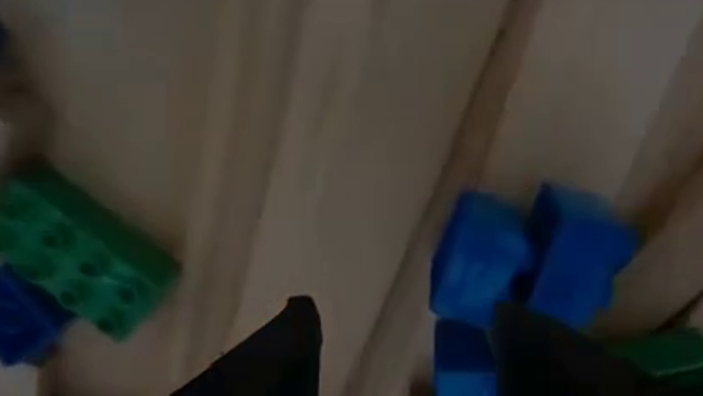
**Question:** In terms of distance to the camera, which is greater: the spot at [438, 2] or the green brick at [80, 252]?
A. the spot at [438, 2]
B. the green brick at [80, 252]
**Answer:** B.

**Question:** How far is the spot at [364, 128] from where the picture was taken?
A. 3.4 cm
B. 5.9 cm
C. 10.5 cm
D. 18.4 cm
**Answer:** D.

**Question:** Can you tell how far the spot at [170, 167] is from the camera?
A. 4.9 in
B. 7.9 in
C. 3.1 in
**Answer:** B.

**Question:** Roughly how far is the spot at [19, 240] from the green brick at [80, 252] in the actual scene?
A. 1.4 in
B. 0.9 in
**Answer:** B.

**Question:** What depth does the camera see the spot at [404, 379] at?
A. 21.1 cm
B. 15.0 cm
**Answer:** A.

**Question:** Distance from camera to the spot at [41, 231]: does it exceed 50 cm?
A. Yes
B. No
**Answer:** B.

